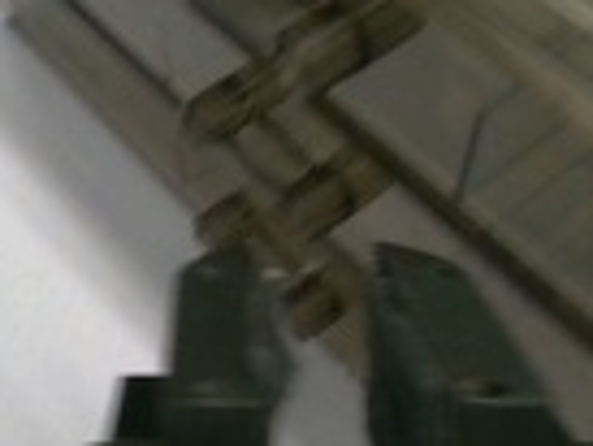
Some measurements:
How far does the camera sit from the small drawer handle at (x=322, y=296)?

17.5 cm from the camera.

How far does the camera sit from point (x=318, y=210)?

14.2 cm from the camera.

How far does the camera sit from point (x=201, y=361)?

8.2 cm from the camera.

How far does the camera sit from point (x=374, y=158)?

13.1 cm from the camera.

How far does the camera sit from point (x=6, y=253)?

21.0 cm from the camera.

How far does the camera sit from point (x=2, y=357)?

19.5 cm from the camera.

